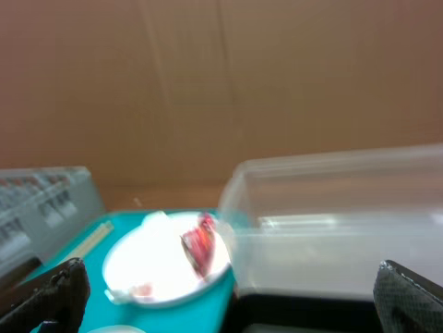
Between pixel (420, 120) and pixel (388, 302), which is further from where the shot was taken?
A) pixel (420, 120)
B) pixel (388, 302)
A) pixel (420, 120)

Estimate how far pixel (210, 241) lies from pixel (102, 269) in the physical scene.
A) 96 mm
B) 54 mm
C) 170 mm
C) 170 mm

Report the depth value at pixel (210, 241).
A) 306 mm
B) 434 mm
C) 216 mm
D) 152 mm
B) 434 mm

